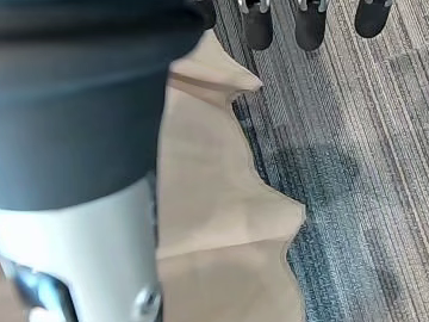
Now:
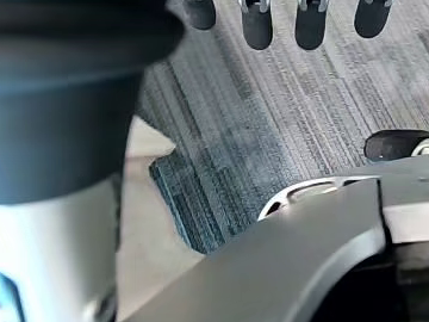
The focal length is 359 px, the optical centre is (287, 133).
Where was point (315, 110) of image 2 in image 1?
[384, 78]
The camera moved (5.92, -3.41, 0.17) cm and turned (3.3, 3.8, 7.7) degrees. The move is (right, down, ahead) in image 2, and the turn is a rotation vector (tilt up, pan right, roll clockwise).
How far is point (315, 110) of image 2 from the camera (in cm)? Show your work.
In image 1: (384, 78)
Lens distortion: small
Without the rotation = (384, 78) rotated by (-3.3, -3.8, -7.7) degrees = (352, 89)
Disparity in x = 352 − 315 = 37 px
Pixels from centre = 352 − 287 = 65 px
Depth = (focal length × move right − pixels from centre × move ahead) ÷ disparity = (359 × 5.92 − 65 × 0.17) ÷ 37 = (2125.28 − 11.05) ÷ 37 = 2114.23 ÷ 37 = 57.1 cm
